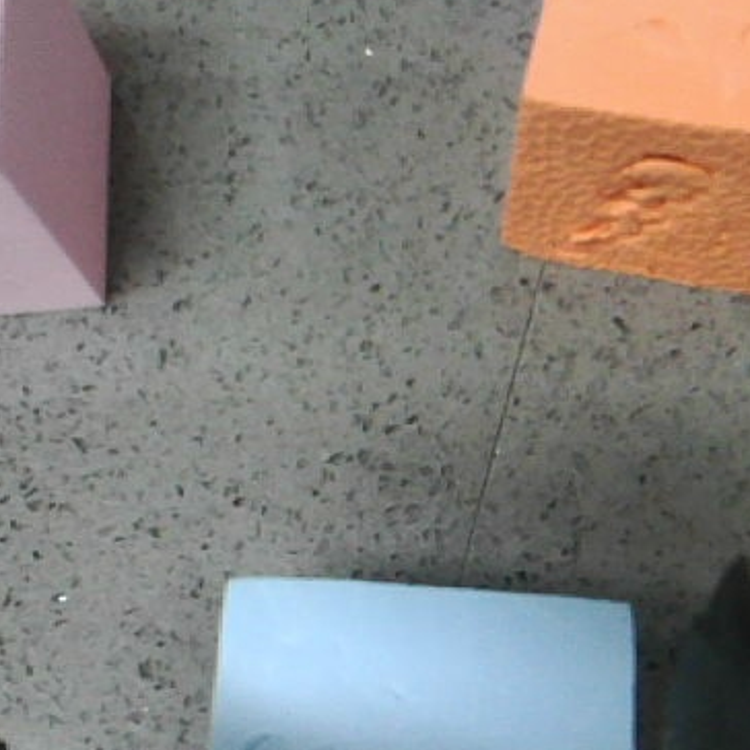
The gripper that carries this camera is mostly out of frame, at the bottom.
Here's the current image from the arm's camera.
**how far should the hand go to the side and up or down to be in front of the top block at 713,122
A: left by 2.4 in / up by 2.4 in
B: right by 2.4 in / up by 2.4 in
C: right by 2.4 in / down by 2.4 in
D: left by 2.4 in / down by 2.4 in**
B: right by 2.4 in / up by 2.4 in

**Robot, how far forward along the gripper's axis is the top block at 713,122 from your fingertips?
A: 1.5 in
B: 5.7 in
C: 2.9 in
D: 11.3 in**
C: 2.9 in

